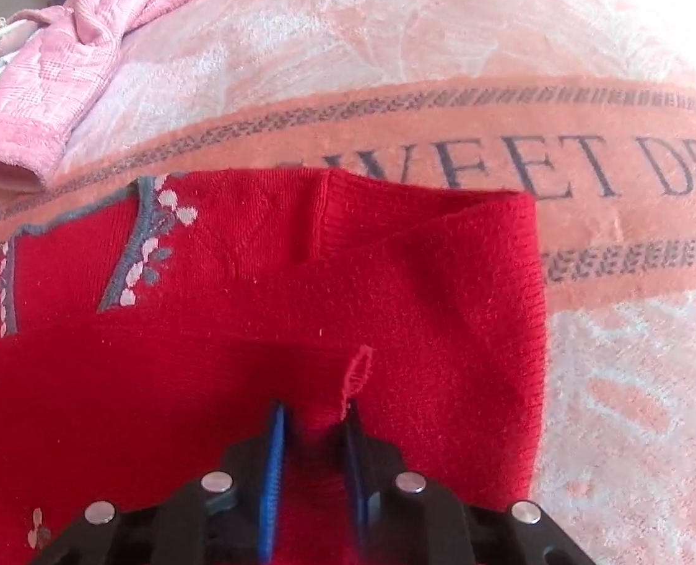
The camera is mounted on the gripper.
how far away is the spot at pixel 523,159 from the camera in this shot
167 mm
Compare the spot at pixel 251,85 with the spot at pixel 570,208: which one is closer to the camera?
the spot at pixel 570,208
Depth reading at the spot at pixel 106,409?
138 mm
